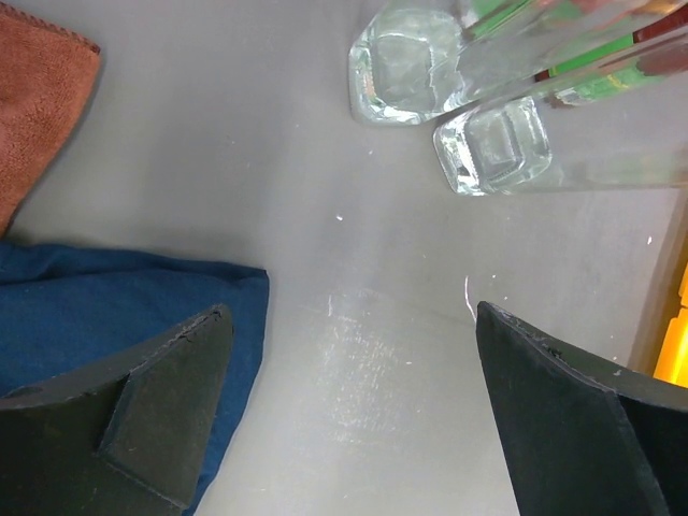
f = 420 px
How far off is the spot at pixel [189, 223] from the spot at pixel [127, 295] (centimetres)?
5.6 centimetres.
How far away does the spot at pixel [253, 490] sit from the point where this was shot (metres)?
0.291 metres.
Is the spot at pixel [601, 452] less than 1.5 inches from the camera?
No.
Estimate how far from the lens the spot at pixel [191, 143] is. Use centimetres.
25.3 centimetres.
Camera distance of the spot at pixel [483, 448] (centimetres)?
33.9 centimetres.
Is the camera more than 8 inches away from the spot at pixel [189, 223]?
Yes.
